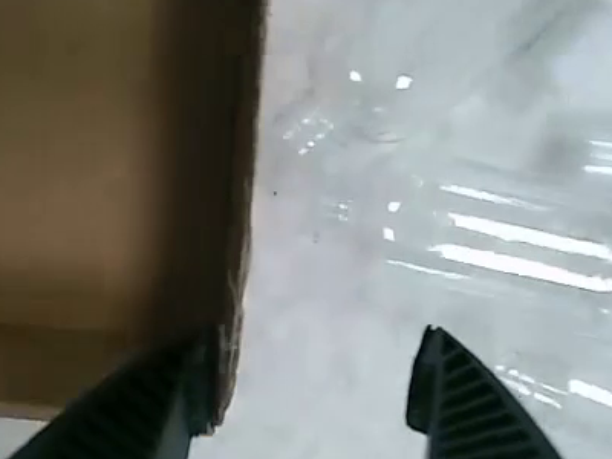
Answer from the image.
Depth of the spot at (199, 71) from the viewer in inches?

8.0

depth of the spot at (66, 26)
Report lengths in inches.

7.9

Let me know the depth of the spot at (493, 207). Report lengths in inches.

8.4

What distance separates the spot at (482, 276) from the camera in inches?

8.5

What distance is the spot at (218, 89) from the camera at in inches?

8.0

